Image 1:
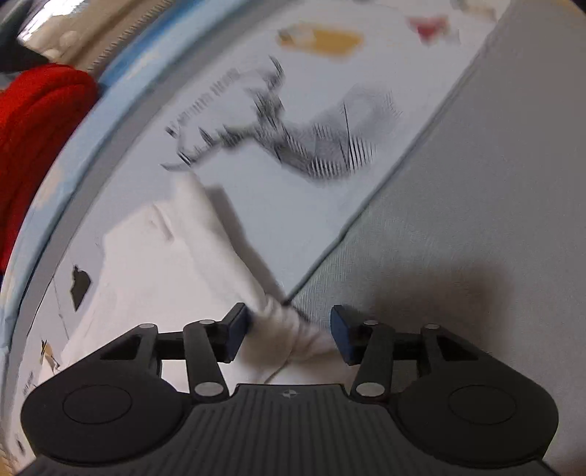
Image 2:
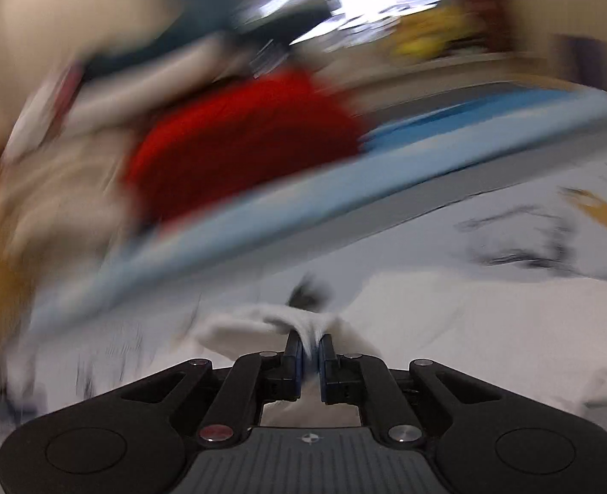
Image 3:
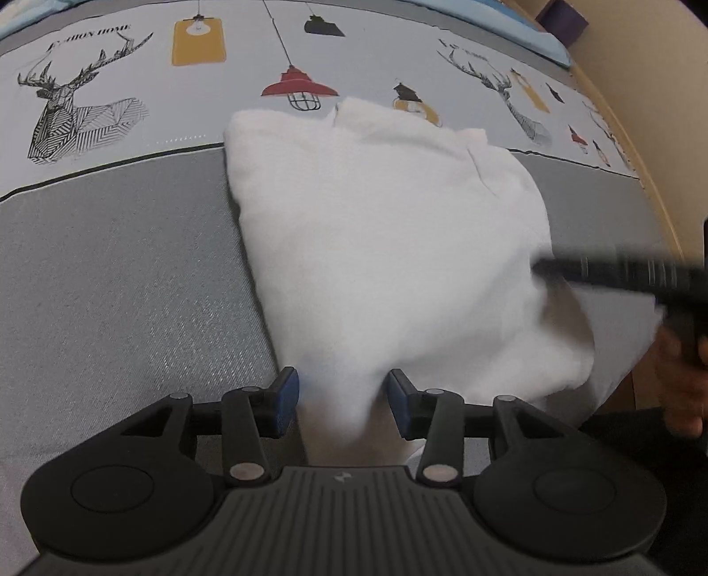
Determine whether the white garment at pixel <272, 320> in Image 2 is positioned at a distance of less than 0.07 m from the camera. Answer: No.
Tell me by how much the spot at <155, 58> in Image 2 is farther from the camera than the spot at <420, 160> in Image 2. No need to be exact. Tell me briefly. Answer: 0.16 m.
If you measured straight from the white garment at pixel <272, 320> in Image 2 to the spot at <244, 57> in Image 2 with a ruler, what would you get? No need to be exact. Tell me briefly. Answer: Straight line: 0.78 m.
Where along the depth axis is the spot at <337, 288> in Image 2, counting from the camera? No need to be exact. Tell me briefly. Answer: About 0.39 m from the camera.
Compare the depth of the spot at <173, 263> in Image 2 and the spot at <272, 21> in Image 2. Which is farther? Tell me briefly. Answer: I think the spot at <272, 21> in Image 2.
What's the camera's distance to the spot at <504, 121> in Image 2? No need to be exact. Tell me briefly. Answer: I'd say 0.59 m.
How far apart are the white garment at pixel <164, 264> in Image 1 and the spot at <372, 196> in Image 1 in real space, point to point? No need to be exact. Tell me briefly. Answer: roughly 0.19 m
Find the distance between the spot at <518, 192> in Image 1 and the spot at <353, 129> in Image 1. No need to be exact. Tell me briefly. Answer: Just about 0.14 m.
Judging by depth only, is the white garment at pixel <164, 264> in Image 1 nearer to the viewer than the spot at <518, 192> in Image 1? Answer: No.
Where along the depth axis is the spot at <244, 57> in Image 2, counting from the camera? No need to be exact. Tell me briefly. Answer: Approximately 0.71 m.
